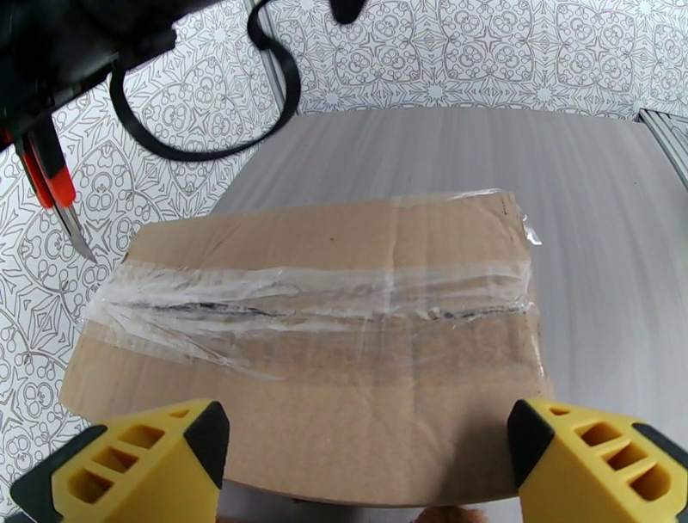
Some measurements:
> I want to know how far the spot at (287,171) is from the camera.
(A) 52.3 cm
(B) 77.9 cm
A
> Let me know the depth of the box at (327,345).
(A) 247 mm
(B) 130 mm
B
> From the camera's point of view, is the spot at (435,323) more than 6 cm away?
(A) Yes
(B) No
A
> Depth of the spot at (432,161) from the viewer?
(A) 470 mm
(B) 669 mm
A
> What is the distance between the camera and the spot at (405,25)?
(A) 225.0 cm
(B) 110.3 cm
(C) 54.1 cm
C
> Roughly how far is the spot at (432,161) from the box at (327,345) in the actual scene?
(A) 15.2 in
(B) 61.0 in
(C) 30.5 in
A
